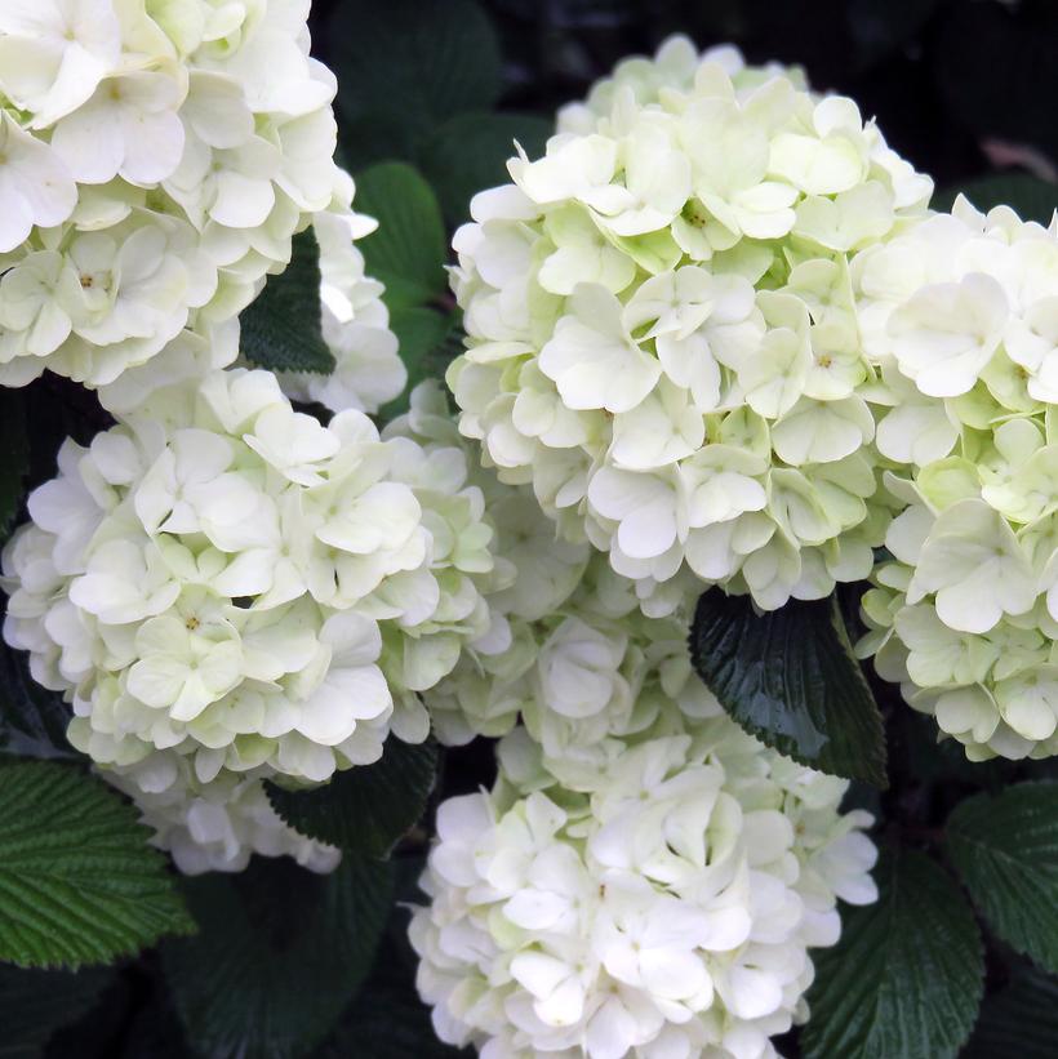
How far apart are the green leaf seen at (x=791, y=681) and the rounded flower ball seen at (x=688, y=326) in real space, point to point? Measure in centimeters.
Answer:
6.8 cm
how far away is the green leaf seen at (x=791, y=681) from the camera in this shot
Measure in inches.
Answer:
15.2 in
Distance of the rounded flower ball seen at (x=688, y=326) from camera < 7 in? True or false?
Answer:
false
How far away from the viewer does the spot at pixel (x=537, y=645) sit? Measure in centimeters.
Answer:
40.4 cm
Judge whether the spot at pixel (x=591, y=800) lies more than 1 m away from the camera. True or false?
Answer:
false
